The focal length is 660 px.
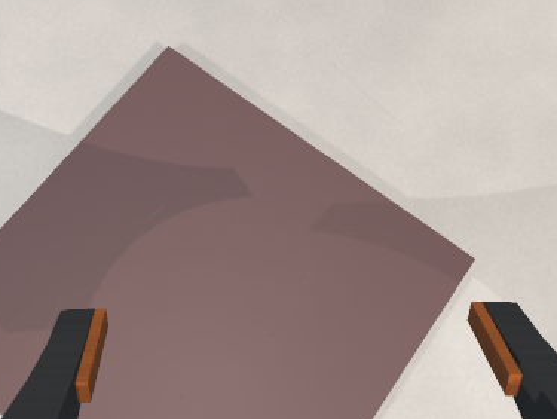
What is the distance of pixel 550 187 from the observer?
0.172 m

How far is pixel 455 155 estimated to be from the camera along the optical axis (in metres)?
0.172

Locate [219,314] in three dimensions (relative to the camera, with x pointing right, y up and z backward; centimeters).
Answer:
(-1.4, -2.4, -14.8)

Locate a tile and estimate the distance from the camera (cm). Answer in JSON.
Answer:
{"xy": [205, 317], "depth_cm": 14.8}

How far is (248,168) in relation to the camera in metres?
0.161

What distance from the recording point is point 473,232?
0.543 feet

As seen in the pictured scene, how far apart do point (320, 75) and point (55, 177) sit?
0.238 feet

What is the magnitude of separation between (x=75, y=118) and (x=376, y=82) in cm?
7.8

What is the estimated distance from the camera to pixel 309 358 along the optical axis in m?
0.148

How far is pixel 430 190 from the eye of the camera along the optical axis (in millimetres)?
168

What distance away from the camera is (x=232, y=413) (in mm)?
142

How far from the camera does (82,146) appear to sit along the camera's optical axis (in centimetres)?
15.7

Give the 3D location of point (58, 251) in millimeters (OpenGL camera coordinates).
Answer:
(-51, -10, -148)
